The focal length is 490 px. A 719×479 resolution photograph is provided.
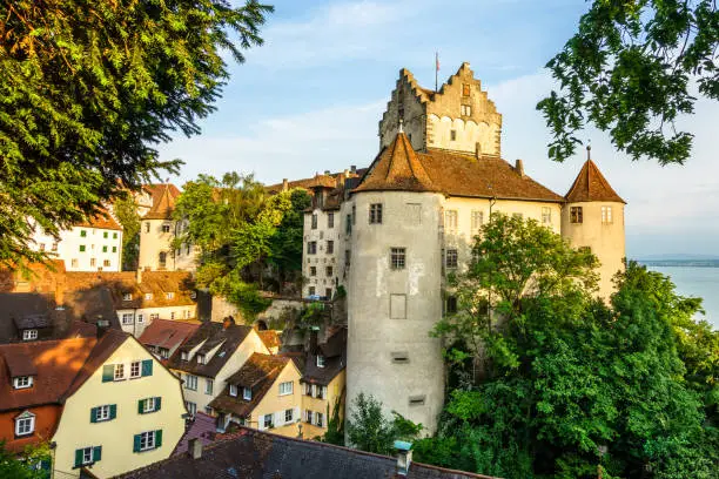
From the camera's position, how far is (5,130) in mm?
6641

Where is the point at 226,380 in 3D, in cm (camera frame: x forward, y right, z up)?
(3056, -838, -889)

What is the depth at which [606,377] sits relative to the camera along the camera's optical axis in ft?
65.6

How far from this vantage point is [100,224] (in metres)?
58.0

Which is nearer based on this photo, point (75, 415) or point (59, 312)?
point (75, 415)

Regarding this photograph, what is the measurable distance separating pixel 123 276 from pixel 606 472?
40.9 metres

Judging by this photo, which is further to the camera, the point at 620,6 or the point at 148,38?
the point at 148,38

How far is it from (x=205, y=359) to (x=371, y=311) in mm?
14574

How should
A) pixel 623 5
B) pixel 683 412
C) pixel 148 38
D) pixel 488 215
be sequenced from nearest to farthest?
1. pixel 623 5
2. pixel 148 38
3. pixel 683 412
4. pixel 488 215

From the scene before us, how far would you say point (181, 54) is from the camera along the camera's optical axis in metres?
7.55

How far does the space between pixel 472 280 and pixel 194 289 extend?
31826mm

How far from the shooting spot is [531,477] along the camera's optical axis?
20438 mm

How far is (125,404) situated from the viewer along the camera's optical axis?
76.1 ft

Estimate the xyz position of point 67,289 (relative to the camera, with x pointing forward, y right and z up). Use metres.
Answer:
(37.19, -22.31, -3.82)

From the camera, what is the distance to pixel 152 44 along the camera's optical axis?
24.5 feet

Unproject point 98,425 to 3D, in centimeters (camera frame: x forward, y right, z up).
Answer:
(2200, -1182, -842)

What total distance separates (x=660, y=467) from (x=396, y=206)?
589 inches

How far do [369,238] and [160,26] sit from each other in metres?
16.8

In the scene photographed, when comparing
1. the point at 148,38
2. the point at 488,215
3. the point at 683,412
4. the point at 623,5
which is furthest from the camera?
the point at 488,215

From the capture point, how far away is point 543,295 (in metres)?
21.9

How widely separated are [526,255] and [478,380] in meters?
7.04

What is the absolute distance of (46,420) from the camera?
20.5m

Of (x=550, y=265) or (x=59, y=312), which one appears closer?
(x=550, y=265)
